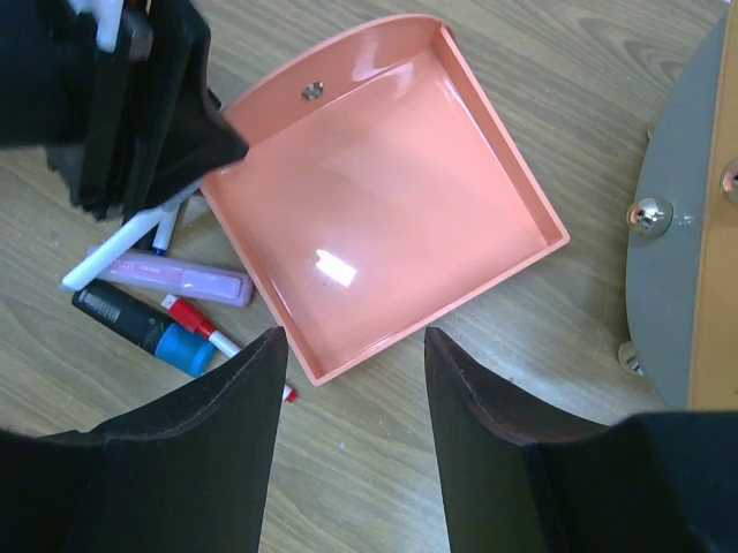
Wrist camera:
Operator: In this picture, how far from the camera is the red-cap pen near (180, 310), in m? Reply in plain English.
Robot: The camera is separated from the red-cap pen near (180, 310) by 0.305 metres.
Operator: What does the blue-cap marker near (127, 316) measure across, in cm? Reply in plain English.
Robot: Measured across, the blue-cap marker near (127, 316) comes to 2.6 centimetres.
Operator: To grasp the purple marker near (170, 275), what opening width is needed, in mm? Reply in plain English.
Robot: The span of the purple marker near (170, 275) from edge to edge is 22 millimetres.
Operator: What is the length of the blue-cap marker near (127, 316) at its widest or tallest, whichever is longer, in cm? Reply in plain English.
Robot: Taking its longest dimension, the blue-cap marker near (127, 316) measures about 10.3 centimetres.
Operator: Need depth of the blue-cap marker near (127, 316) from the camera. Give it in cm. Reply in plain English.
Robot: The estimated depth of the blue-cap marker near (127, 316) from the camera is 30.3 centimetres.
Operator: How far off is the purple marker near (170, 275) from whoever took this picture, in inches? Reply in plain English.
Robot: The depth of the purple marker near (170, 275) is 12.1 inches.
